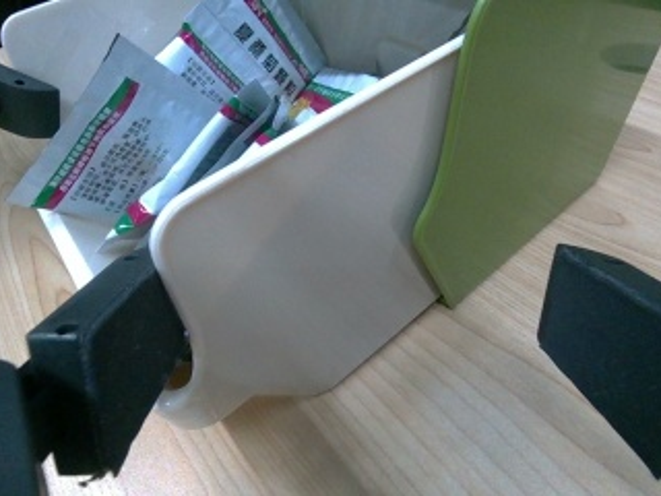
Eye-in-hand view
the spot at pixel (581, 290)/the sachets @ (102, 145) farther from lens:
the sachets @ (102, 145)
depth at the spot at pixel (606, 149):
21.4 cm
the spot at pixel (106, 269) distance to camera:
7.7 cm
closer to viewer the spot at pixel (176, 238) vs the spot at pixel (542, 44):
the spot at pixel (176, 238)
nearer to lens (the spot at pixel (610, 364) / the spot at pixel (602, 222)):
the spot at pixel (610, 364)
